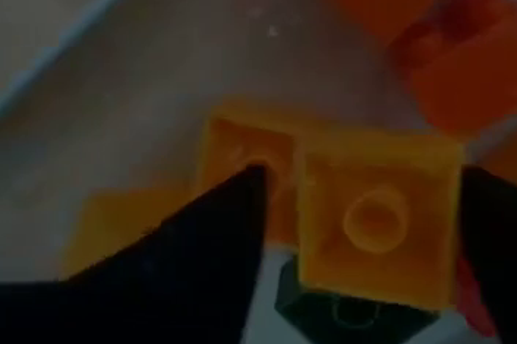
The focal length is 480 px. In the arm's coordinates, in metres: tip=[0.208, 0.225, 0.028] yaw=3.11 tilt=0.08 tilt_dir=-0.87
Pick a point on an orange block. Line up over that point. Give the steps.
Orange block: pixel (380, 185)
Going straight down, the gripper lands at: (367, 183)
Gap right in the picture ≈ 0.002 m
Gap up in the picture ≈ 0.008 m
Picture right, in the arm's axes = (cos(yaw), sin(yaw)) = (cos(3.11), sin(3.11)) = (-1.000, 0.032)
Picture up, in the arm's axes = (-sin(yaw), cos(yaw)) = (-0.032, -1.000)
Move = gap right × picture right + gap up × picture up = 0.002 × (-1.000, 0.032) + 0.008 × (-0.032, -1.000) = (-0.002, -0.008) m
New position = tip + move = (0.208, 0.225) + (-0.002, -0.008) = (0.206, 0.217) m
Distance to move = √((-0.002)² + (-0.008)²) = 0.008 m
Lined up before the move (within 0.02 m)? 0.008 < 0.02, so yes
